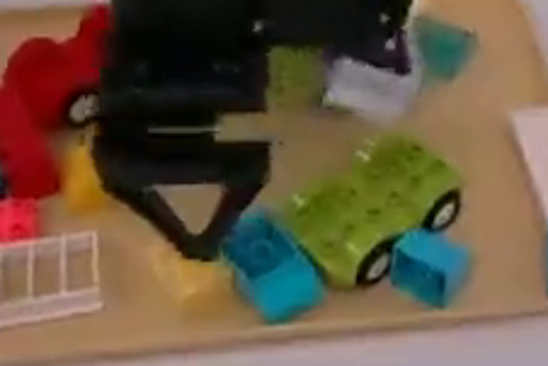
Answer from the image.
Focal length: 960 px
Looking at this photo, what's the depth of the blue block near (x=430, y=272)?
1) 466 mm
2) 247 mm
1
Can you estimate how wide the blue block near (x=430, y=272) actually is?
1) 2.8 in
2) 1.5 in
2
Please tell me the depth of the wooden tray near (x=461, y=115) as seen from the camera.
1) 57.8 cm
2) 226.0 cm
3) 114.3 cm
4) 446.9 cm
1
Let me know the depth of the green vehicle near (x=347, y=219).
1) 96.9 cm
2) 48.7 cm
2
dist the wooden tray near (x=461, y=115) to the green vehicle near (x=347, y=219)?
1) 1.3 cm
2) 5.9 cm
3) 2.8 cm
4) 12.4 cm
4
